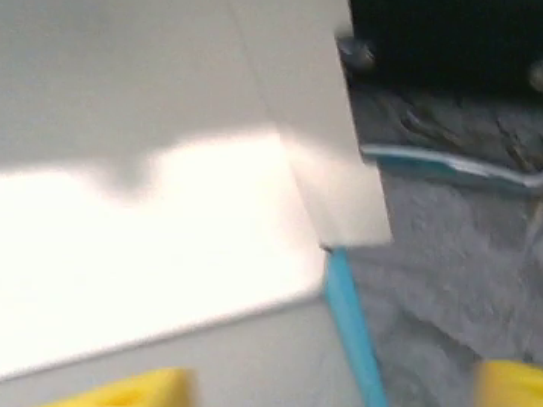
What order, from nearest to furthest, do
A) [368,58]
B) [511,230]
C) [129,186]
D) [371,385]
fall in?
[129,186] < [371,385] < [511,230] < [368,58]

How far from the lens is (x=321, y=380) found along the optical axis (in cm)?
19.3

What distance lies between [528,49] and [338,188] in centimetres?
9.4

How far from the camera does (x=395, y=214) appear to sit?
0.718 feet

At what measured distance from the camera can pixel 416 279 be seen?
203 millimetres

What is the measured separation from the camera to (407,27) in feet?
0.69

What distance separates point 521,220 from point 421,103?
6.8cm

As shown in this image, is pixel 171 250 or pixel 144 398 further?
pixel 171 250

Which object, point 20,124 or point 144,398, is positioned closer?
point 144,398

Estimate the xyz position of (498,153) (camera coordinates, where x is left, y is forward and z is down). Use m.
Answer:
(-0.088, 0.221, -0.019)

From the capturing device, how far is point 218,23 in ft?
0.39

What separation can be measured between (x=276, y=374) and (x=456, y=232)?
0.08 m

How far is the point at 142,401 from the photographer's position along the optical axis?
0.08 meters

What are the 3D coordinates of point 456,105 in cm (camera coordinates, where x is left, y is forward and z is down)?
(-7.7, 23.9, -4.1)

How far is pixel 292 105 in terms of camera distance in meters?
0.14

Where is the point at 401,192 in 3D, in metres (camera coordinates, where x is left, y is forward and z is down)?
(-0.050, 0.223, -0.004)

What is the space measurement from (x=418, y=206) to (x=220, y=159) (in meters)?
0.10

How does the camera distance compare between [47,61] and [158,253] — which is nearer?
[47,61]

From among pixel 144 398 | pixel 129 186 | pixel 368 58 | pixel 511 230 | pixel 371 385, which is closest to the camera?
pixel 144 398

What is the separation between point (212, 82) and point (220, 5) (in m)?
0.02

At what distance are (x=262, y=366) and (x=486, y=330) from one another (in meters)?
0.07

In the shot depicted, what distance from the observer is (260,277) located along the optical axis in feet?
0.65

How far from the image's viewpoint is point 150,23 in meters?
0.12
